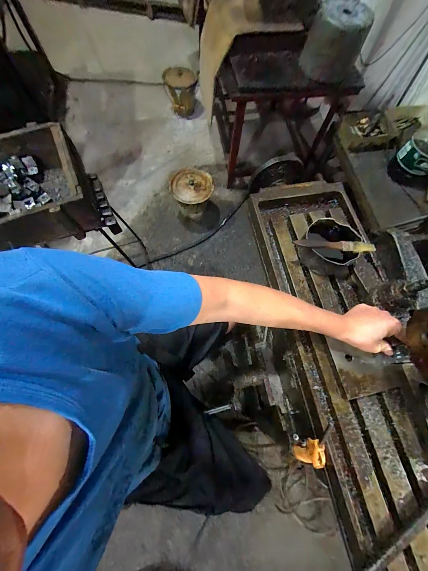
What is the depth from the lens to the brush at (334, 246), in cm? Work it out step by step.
Edges: (294, 244), (375, 248)
Real size parallel to the image plane: about 15.9 cm
Apparent size = sqrt((375 - 294)^2 + (248 - 244)^2) = 81 px
Focal length: about 230 px
Depth = focal length * real size / apparent size = 230 * 15.9 / 81 = 45.1 cm
